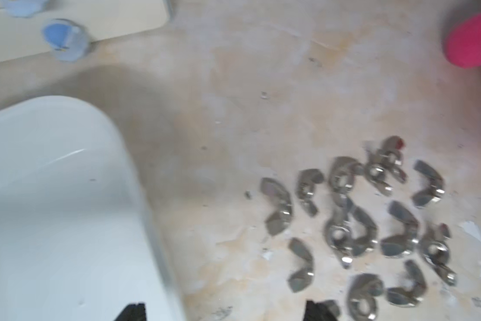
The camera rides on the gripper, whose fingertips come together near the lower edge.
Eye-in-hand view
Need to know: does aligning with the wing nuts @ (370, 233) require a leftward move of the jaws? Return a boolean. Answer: False
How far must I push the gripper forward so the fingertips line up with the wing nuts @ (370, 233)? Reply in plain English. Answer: Approximately 11 cm.
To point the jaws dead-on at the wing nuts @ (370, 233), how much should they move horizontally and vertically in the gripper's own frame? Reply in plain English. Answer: Shift 11 cm right and 6 cm down.
